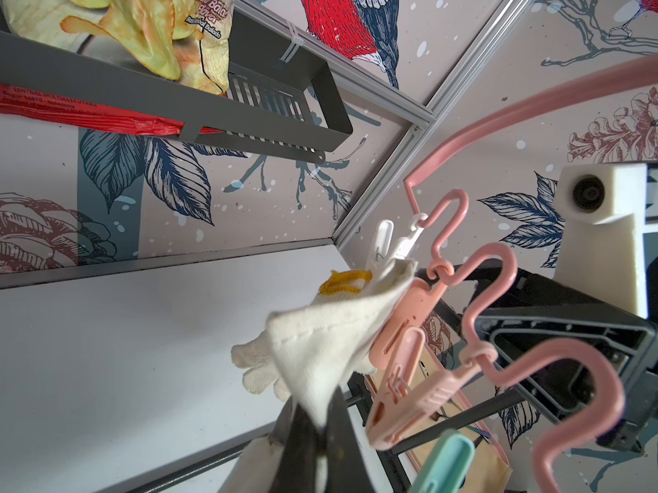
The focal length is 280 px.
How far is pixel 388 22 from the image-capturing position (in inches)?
18.73

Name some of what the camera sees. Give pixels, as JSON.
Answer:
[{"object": "pink peg", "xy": [401, 316]}]

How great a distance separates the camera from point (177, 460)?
0.353 m

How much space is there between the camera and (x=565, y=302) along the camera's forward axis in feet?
0.578

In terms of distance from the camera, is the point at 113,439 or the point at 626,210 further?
the point at 113,439

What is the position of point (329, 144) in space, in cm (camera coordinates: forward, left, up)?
(35.2, 0.1, 12.3)

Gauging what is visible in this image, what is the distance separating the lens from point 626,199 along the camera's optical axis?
0.514 ft

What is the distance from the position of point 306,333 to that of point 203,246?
60.9cm

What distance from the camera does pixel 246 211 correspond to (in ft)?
2.055

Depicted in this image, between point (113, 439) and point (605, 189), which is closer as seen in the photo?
point (605, 189)

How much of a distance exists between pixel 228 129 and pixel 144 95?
3.01 inches

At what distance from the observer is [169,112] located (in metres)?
0.216

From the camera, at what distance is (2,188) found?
329mm

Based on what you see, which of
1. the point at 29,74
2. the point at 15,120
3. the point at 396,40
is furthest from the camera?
the point at 396,40

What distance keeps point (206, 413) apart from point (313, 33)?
56.0 centimetres

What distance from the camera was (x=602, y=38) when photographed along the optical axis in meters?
0.501

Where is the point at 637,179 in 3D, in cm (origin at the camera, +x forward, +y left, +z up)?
(15.5, -16.3, 3.4)

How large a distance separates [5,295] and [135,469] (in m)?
0.281
